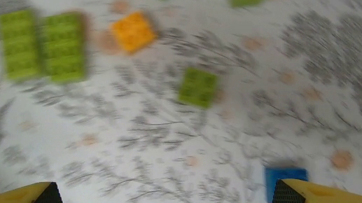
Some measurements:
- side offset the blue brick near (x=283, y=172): Right by 10.4 centimeters
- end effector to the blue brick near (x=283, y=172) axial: 11.3 centimeters
